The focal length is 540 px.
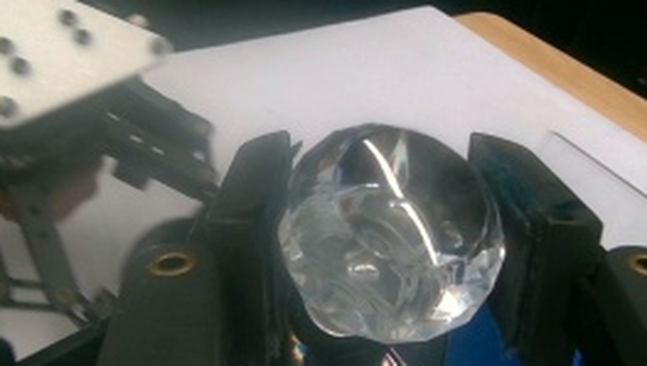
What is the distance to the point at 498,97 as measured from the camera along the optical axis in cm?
48.4

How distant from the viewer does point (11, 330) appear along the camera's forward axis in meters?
0.28

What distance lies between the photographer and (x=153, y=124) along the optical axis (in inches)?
9.01

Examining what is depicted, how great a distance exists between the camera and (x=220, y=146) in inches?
16.06

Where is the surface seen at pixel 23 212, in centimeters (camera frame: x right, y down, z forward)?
(-11.0, 1.1, 19.8)

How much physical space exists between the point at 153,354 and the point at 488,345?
9.75 inches

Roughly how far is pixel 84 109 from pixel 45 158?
24 mm

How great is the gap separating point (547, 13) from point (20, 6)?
152.4cm

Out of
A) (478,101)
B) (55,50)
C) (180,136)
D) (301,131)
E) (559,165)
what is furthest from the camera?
(478,101)

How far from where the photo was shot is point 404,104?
18.33 inches

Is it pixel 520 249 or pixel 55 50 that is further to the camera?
pixel 55 50

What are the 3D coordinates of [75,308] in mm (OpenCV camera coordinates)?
(-92, 47, 201)

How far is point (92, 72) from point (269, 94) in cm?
30.2

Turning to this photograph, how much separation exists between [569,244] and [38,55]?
0.15 meters

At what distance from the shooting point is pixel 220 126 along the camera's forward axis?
42.6cm

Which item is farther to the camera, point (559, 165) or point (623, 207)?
point (559, 165)

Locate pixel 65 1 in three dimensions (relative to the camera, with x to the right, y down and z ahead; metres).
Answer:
(-0.081, -0.057, 0.166)

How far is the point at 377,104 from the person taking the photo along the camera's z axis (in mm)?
463

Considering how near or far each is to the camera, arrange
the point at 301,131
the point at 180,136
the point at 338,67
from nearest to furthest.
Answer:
the point at 180,136 < the point at 301,131 < the point at 338,67

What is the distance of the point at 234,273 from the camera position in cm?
7.6

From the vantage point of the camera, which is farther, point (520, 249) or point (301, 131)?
point (301, 131)

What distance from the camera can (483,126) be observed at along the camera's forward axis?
44.6cm

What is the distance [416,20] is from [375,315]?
1.859 ft
